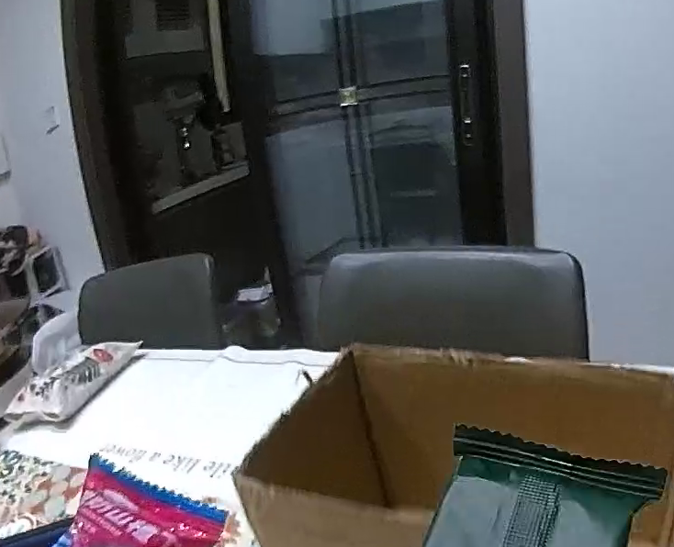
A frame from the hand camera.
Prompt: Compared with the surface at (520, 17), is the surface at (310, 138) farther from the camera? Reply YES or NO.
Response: YES

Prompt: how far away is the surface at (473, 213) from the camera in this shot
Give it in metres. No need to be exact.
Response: The surface at (473, 213) sits about 1.5 metres away.

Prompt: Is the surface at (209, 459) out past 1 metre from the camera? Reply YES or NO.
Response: NO

